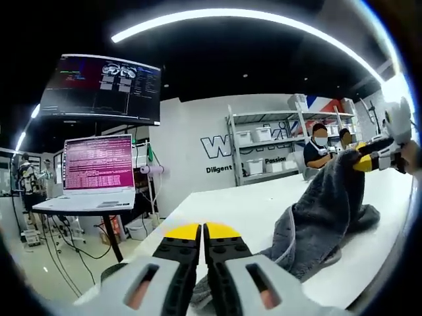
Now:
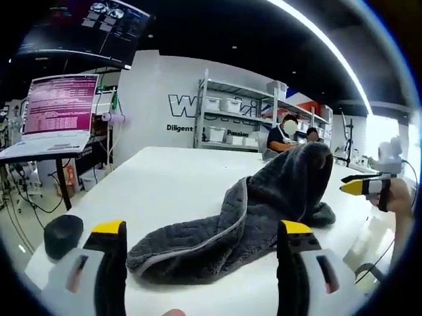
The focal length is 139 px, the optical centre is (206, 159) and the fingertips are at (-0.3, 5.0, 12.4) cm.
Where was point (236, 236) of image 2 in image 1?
[288, 262]
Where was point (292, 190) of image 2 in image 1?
[335, 204]
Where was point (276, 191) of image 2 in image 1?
[321, 210]
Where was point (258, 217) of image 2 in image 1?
[307, 240]
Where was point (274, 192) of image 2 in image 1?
[319, 212]
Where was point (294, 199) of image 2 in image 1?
[338, 211]
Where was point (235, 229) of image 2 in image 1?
[286, 256]
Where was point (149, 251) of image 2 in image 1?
[209, 288]
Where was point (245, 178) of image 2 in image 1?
[291, 207]
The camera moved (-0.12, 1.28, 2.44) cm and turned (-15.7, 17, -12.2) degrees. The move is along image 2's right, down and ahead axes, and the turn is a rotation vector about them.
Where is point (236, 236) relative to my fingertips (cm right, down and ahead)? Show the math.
Match in image 1: (288, 262)
Lens distortion: too large to triangulate
Depth: about 15.4 cm
Right of the camera: about 3.8 cm
Down from the camera: about 9.7 cm
From the fingertips = (right, down, depth) - fingertips = (3.8, 9.7, 15.4) - (-0.3, 5.0, 12.4) = (4.1, 4.7, 3.0) cm
Would closing now pinch that exact spot? no
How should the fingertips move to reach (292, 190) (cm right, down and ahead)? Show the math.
Match in image 1: (335, 204)
Lens distortion: too large to triangulate
Depth: about 22.4 cm
Right of the camera: about 16.4 cm
Down from the camera: about 5.9 cm
From the fingertips = (right, down, depth) - fingertips = (16.4, 5.9, 22.4) - (-0.3, 5.0, 12.4) = (16.7, 0.9, 10.0) cm
Would closing now pinch that exact spot? no
